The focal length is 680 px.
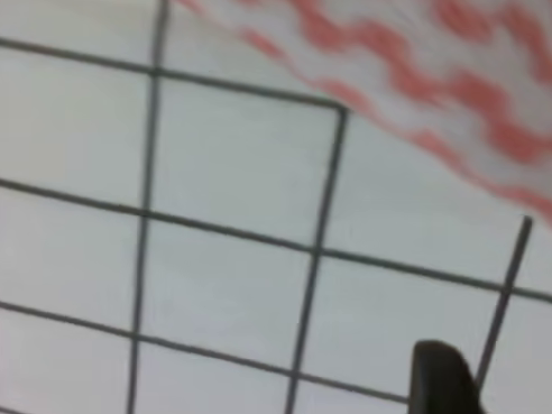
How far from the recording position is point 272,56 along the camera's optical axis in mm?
171

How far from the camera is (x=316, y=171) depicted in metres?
0.177

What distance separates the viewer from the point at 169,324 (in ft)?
0.660

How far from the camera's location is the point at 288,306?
7.59 inches

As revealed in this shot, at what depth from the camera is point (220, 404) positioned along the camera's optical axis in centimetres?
21.0

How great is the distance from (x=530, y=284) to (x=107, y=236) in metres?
0.116

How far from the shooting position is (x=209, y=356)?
0.663 ft

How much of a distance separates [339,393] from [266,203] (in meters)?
0.063

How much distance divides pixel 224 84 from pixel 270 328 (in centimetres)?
7.1

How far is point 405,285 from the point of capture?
0.186 meters

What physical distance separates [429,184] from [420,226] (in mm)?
12

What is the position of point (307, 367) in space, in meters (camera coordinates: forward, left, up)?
(0.200, -0.009, -0.047)

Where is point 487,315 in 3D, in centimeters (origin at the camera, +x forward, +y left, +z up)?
(18.6, -5.7, -2.9)

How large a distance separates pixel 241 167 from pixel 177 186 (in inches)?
0.74

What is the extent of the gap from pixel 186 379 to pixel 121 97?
0.088 meters

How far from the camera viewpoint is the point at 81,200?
0.189m

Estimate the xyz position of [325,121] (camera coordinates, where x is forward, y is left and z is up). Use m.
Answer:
(0.173, -0.013, 0.022)

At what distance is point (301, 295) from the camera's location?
7.53 inches
